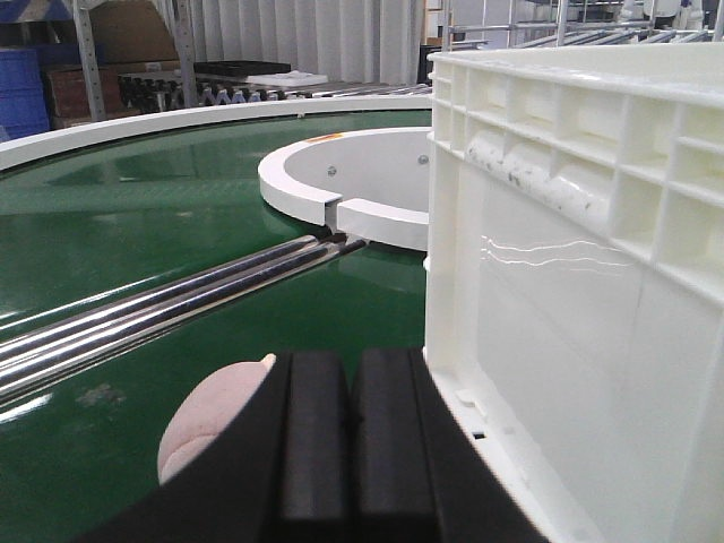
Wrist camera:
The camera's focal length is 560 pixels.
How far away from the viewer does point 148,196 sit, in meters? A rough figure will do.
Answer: 0.86m
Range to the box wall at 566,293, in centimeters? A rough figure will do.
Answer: 24cm
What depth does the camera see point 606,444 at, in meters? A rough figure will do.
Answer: 0.22m
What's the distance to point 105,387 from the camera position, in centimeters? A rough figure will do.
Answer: 41cm
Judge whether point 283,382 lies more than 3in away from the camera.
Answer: Yes
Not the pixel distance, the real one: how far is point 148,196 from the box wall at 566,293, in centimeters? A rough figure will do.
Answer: 75cm
